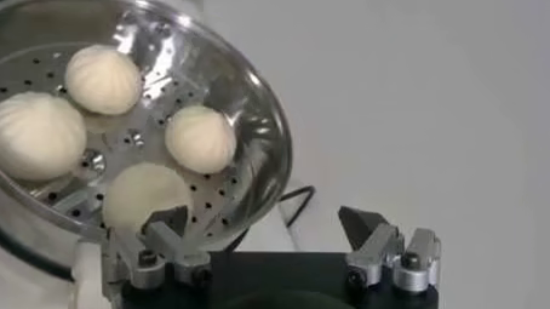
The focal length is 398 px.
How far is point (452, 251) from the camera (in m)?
0.397
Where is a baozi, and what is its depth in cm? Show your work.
Position in the image: (103, 79)
Opposite edges: (70, 61), (136, 100)
Size in pixels = √((136 - 70)² + (100 - 61)²) = 77 px
True size ≈ 7.4 cm
Depth = focal length · true size / size in pixels = 398 · 7.4 / 77 = 38.2 cm
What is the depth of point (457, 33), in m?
0.416
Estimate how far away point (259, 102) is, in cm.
44.3
